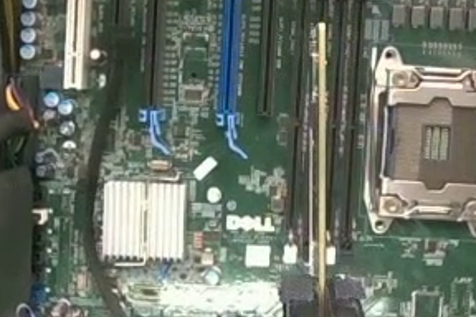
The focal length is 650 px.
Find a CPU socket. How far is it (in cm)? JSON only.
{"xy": [438, 131], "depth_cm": 35.8}
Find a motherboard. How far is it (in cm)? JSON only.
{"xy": [352, 68], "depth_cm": 35.7}
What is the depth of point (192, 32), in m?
0.36
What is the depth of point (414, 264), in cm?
36.4
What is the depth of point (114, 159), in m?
0.36
